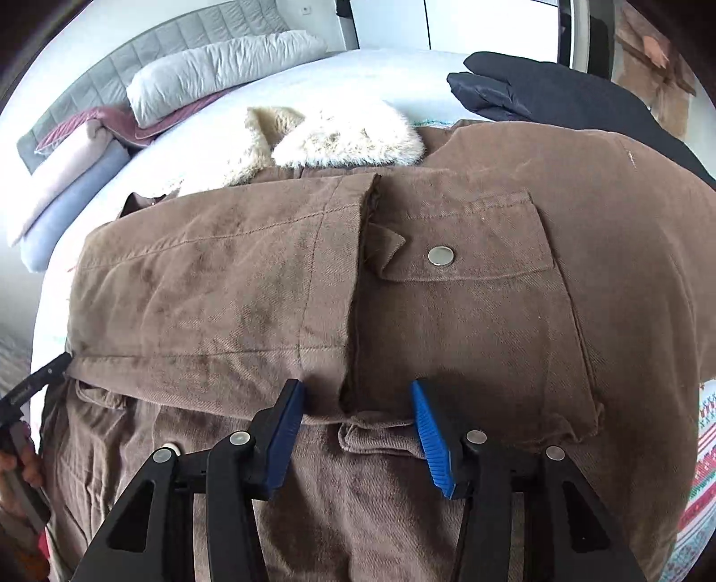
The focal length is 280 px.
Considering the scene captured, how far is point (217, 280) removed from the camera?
144 millimetres

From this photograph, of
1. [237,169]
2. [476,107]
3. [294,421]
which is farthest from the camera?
[476,107]

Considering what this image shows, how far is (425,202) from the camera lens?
0.520 feet

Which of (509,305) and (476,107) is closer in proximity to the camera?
(509,305)

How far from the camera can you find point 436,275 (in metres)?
0.131

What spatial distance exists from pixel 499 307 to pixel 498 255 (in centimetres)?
3.1

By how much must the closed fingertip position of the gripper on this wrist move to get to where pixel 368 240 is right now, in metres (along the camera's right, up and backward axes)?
(0.005, 0.074, -0.015)

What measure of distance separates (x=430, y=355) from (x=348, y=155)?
0.161 metres

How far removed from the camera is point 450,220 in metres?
0.148

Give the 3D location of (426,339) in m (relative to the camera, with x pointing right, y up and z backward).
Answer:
(0.029, -0.012, -0.117)

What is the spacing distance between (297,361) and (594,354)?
0.437 feet

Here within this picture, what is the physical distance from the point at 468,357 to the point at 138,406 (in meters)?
0.187

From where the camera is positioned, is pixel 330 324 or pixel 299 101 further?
pixel 299 101

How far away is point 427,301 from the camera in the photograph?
0.411 feet

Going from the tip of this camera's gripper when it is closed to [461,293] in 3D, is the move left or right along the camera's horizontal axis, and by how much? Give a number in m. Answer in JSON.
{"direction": "right", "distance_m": 0.047}

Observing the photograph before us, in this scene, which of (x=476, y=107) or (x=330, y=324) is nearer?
(x=330, y=324)

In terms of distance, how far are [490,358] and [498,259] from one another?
53 millimetres

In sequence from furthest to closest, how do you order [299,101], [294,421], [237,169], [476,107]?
[299,101], [476,107], [237,169], [294,421]

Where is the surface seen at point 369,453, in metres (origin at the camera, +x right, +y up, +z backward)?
(0.004, -0.056, -0.099)

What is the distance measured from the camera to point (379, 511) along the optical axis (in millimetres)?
84

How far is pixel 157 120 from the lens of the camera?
0.674 m

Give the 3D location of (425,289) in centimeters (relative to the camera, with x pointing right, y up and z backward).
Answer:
(3.2, 1.0, -12.8)

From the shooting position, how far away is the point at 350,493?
91 mm

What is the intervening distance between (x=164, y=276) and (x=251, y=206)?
0.256 ft

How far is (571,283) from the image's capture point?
0.358 feet

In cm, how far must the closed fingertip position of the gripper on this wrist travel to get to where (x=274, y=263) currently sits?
7.4

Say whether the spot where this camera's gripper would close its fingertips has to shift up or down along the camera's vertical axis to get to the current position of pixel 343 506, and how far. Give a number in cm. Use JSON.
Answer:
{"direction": "down", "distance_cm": 3.9}
